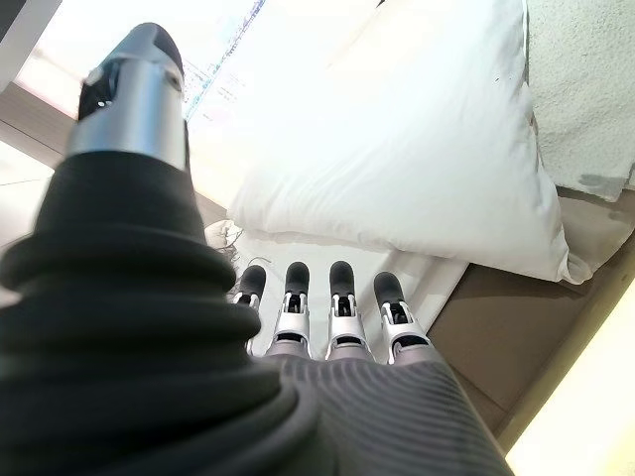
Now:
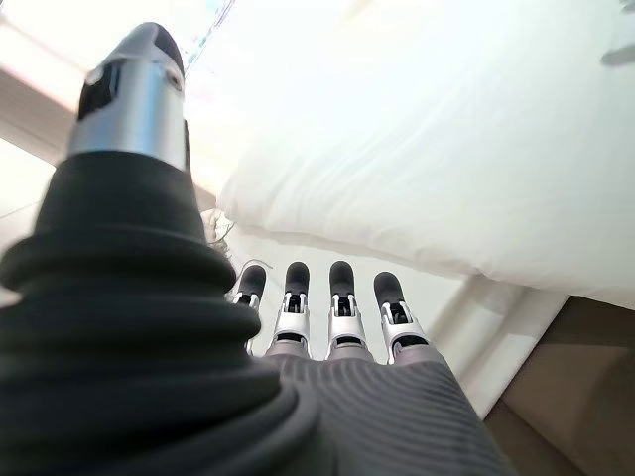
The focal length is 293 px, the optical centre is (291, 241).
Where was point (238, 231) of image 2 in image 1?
[245, 237]
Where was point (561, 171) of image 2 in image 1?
[442, 180]
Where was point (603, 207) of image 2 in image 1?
[465, 201]
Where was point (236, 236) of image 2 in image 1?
[244, 241]
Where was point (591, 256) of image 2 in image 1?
[461, 232]
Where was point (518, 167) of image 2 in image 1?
[419, 178]
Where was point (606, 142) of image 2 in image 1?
[467, 160]
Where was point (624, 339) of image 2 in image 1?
[509, 294]
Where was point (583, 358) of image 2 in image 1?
[483, 310]
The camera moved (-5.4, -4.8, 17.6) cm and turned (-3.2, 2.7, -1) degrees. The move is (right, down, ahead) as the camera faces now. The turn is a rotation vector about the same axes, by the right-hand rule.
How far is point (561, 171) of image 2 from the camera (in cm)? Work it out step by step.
Match in image 1: (442, 180)
Lens distortion: small
Without the rotation = (442, 180) rotated by (3.2, -2.7, 1) degrees = (428, 167)
Disparity in x = 428 - 561 = -133 px
Pixels from centre = 428 - 291 = 137 px
Depth = (focal length · move right - pixels from centre · move ahead) / disparity = (293 · (-5.4) - 137 · 17.6) / (-133) = (-1582.2 - 2411.2) / (-133) = -3993.4 / (-133) = 30.0 cm
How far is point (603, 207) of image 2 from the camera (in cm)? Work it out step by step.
Match in image 1: (465, 201)
Lens distortion: too large to triangulate
Depth by eye ≈ 26.9 cm
